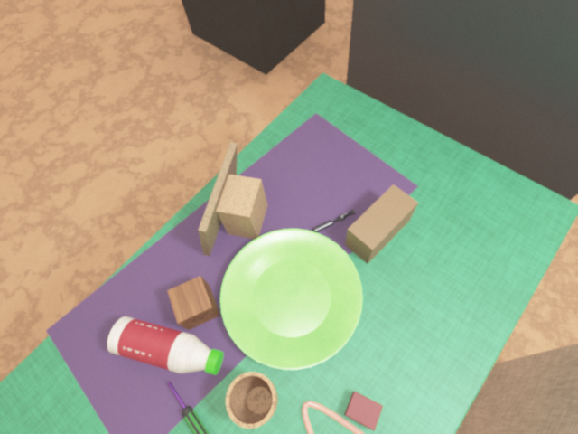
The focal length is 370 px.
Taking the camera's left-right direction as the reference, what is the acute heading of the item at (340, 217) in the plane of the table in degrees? 26°
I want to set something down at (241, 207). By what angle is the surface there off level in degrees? 0°
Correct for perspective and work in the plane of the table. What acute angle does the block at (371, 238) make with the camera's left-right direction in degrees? 44°
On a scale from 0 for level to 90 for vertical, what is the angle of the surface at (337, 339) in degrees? 27°
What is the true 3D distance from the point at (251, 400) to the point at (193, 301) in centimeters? 15.2 centimetres
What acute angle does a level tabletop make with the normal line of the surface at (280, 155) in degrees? 90°
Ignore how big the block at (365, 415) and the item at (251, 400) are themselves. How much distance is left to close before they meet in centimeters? 8.5 centimetres
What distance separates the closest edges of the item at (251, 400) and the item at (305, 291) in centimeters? 1.6 centimetres
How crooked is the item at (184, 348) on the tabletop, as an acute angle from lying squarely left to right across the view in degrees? 15°
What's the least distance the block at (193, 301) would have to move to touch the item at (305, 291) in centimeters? 0.6 centimetres
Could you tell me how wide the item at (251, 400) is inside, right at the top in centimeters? 5.0 centimetres
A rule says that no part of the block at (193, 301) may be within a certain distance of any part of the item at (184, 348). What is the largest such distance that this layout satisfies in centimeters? 0.6 centimetres
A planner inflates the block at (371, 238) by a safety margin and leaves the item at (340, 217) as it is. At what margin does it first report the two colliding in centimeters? 2.2 centimetres
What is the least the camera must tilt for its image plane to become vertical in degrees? 63°
